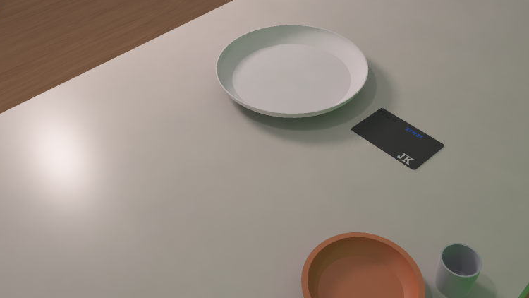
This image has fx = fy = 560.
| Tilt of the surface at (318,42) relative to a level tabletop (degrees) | 33 |
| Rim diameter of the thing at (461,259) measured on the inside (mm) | 30 |
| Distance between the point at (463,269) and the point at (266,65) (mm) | 342 |
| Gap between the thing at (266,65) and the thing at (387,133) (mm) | 26 |
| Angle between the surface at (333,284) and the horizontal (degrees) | 0 |
